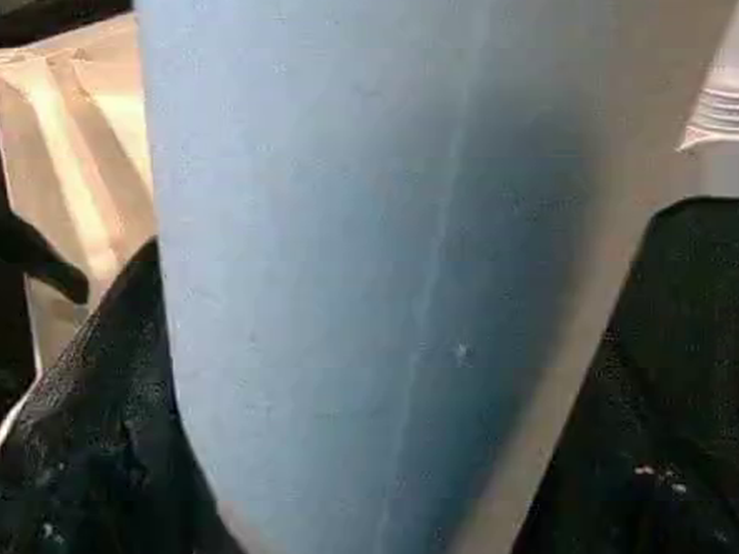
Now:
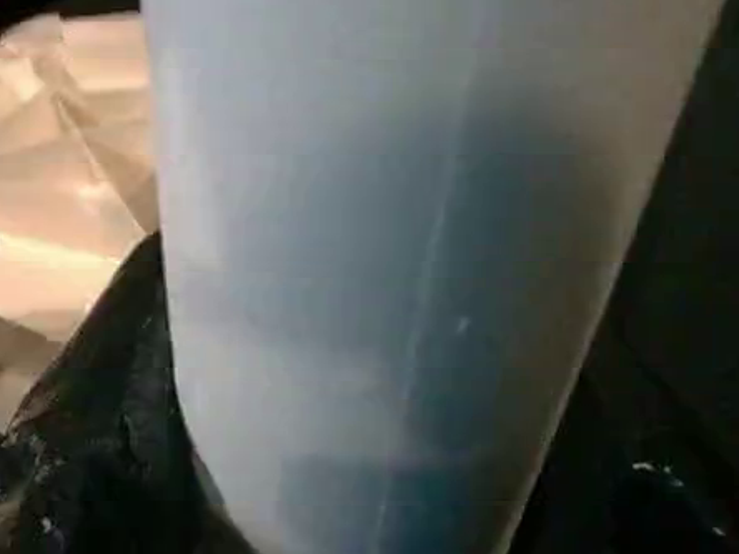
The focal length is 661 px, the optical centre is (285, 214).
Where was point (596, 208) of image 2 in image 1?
on the gripper
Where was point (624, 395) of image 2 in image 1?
on the gripper
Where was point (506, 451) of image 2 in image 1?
on the gripper
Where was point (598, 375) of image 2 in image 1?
on the gripper
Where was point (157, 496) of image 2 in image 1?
on the gripper
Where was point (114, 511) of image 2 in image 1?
on the gripper
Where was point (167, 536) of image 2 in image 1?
on the gripper
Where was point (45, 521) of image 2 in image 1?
on the gripper
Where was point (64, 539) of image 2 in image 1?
on the gripper
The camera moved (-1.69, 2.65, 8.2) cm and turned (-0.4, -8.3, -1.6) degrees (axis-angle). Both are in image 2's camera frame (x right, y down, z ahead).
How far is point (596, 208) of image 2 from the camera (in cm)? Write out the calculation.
Same point in image 1: it moves with the camera, so can't triangulate
Depth ≈ 5.0 cm
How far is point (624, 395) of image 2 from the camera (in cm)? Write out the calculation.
Same point in image 1: it moves with the camera, so can't triangulate
Depth ≈ 7.0 cm
